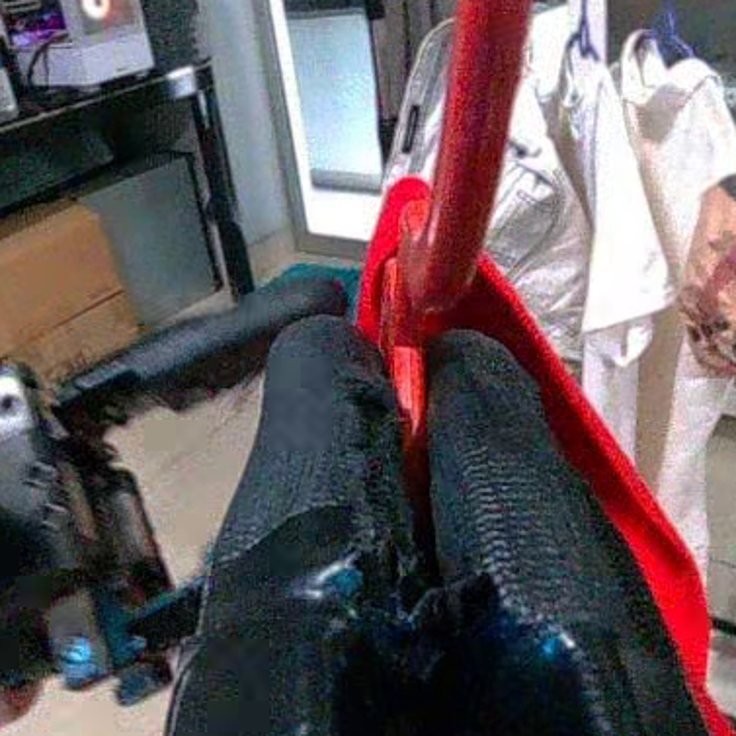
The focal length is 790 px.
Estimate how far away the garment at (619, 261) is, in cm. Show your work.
True size ≈ 33.2 cm
Opposite edges: (596, 58), (636, 402)
Size in pixels = √((636 − 596)² + (402 − 58)²) = 346 px
Depth = focal length × true size ÷ size in pixels = 790 × 33.2 ÷ 346 = 75.8 cm
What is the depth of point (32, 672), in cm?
17.6
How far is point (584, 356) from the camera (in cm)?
75.8
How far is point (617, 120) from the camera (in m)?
0.709
